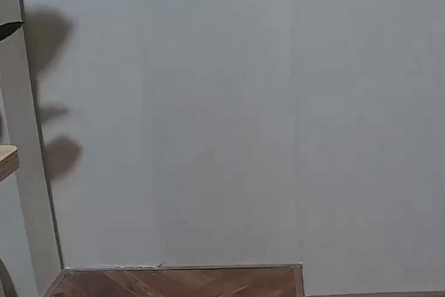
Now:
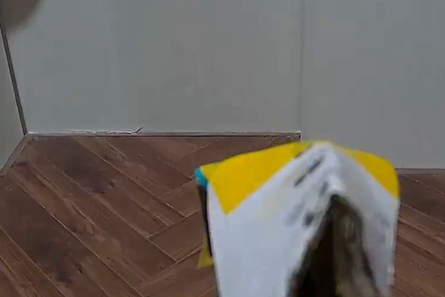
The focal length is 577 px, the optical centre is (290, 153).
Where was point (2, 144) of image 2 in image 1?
[42, 278]
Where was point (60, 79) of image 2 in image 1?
[94, 220]
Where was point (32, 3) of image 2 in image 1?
[72, 158]
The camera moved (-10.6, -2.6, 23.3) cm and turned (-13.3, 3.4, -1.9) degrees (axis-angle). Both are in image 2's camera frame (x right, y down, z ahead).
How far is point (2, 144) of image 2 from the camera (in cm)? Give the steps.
In image 1: (42, 278)
Lens distortion: too large to triangulate
Depth ≈ 148.0 cm
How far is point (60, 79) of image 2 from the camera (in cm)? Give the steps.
In image 1: (94, 220)
Lens distortion: small
Corrected for the turn = (94, 220) rotated by (13.3, -3.4, 1.9) degrees = (55, 78)
Disparity in x = 55 - 60 = -5 px, too small to triangulate
Depth ≈ 155.8 cm
